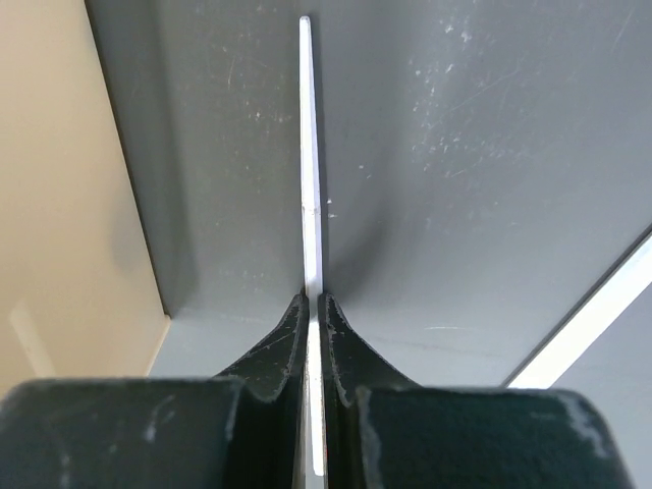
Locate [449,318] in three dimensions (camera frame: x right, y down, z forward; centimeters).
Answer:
(4.7, 2.7, 15.2)

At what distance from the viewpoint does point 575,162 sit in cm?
10.9

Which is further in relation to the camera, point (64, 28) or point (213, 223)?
point (213, 223)

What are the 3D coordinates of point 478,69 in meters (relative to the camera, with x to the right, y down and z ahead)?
(0.037, -0.043, 0.096)

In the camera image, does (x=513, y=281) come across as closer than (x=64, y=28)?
No

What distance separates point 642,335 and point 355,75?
0.483ft

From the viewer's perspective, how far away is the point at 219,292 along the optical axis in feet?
0.49

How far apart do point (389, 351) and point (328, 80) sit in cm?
11.2

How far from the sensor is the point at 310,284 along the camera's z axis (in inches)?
5.66

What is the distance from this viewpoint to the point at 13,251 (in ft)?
0.25

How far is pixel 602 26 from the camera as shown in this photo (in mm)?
89

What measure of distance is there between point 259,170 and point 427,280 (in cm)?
6.9

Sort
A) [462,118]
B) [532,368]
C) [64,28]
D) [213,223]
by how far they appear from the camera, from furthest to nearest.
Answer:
[532,368] > [213,223] > [462,118] > [64,28]

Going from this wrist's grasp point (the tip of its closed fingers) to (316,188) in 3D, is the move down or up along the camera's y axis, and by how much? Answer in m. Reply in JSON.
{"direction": "up", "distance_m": 0.038}

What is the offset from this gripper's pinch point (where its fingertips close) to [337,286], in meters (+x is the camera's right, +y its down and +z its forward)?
(0.008, -0.006, -0.004)

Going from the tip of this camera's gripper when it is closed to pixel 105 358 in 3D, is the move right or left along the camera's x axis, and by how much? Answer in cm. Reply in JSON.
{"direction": "left", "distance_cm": 6.0}

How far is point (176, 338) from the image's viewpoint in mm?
170

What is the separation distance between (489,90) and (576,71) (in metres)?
0.02

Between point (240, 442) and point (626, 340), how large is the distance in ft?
0.57

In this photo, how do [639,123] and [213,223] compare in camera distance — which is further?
[213,223]

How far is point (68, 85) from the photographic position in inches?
3.40

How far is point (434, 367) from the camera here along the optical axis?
172mm

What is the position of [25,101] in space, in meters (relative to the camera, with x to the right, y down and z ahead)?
(-0.057, -0.028, 0.074)

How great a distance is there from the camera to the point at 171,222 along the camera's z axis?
13.1 cm

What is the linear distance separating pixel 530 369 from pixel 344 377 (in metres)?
0.13

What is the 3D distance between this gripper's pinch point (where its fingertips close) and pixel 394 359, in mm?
48

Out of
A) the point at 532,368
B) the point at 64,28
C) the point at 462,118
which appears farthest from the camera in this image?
the point at 532,368
